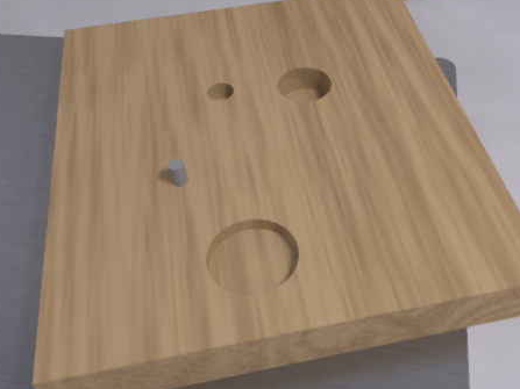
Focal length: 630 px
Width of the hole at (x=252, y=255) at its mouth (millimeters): 37
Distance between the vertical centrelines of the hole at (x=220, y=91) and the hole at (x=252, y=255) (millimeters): 102
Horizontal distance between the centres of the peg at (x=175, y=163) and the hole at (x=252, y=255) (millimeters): 53
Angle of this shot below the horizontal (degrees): 49
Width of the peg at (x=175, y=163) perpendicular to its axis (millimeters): 7
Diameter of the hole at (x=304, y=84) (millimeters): 27
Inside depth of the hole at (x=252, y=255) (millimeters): 7
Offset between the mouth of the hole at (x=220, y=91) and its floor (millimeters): 9
